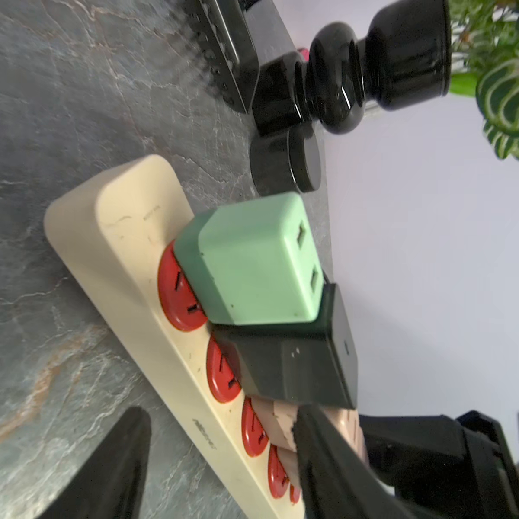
Is the gripper pointing at the power strip at (112, 225) tightly enough, meaning within 0.039 m? Format: JSON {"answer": false}
0.042 m forward along the gripper axis — would that still leave it short of the power strip at (112, 225)? Format: JSON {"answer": false}
